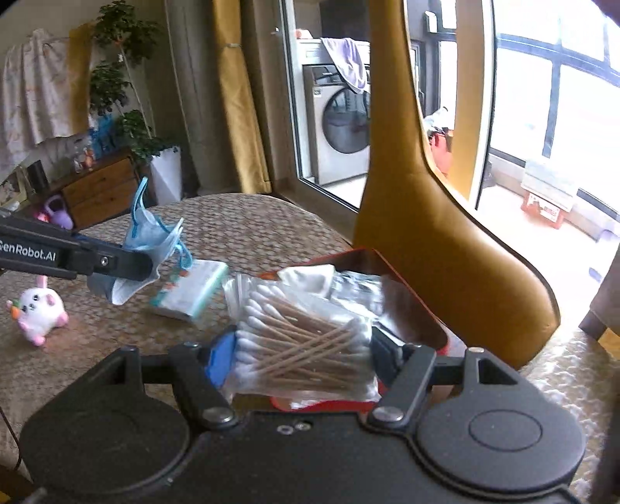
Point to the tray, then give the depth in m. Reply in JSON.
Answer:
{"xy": [411, 299], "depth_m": 0.308}

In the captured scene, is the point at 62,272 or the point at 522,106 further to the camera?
the point at 522,106

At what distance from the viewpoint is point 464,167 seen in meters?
0.723

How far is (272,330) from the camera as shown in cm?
12.8

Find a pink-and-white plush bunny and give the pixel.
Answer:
[37,310]

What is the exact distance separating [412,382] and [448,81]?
279.4cm

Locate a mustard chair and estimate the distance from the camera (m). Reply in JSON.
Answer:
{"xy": [434, 217], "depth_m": 0.598}

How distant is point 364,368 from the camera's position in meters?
0.119

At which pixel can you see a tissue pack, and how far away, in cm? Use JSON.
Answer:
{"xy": [190, 289], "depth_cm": 40.2}

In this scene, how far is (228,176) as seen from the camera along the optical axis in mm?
1794

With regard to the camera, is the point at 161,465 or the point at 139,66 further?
the point at 139,66

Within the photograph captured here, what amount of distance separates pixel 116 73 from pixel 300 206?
4.854 feet

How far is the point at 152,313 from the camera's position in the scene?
398mm

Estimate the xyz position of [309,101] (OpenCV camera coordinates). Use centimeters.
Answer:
(2.8, -97.4, 152.3)

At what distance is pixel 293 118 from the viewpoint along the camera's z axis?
146.4 centimetres

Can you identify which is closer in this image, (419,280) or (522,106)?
(419,280)

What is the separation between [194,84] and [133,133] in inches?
20.39

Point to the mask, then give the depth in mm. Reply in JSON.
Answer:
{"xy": [149, 248], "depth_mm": 159}

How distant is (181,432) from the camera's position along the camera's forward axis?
4.9 centimetres

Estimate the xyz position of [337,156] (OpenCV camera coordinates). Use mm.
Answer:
(219, -727, 1839)

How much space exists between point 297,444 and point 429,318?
10.50 inches

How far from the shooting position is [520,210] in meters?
1.578
